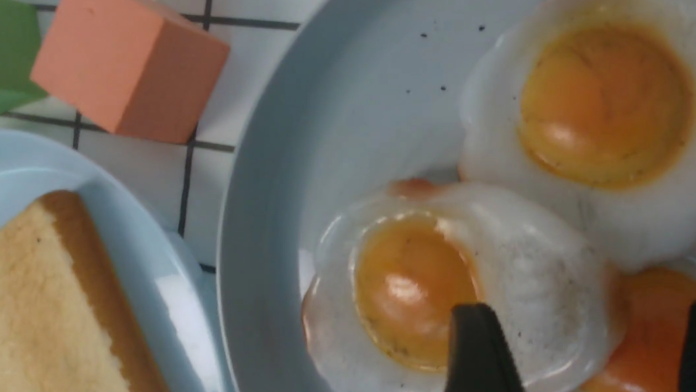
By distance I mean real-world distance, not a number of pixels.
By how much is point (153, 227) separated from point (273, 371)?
0.216ft

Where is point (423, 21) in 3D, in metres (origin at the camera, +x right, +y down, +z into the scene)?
(0.022, -0.051, 0.176)

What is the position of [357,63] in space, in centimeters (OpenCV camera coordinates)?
(0.3, -4.1, 18.5)

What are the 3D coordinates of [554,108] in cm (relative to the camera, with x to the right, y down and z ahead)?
(5.3, -2.2, 15.2)

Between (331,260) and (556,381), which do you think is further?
(331,260)

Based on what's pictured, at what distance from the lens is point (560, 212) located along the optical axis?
0.156 metres

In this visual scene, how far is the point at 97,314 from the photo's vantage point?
0.192 metres

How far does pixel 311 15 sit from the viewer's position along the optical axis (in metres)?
0.174

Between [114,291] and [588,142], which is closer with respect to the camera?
[588,142]

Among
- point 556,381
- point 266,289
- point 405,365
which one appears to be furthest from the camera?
point 266,289

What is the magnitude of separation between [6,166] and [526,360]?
0.635 ft

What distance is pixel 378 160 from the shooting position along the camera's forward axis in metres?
0.183

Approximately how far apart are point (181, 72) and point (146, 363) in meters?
0.094

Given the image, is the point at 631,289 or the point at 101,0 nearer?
the point at 631,289

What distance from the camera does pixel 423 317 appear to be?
157 millimetres

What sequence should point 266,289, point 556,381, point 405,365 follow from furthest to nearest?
point 266,289
point 405,365
point 556,381

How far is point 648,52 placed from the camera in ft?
0.481

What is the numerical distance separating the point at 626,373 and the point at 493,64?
8.6cm

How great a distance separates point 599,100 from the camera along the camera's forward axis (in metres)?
0.147

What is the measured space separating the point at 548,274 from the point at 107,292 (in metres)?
0.139

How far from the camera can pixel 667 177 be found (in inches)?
5.70

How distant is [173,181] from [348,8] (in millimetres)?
83

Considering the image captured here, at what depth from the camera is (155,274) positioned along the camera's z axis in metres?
0.211
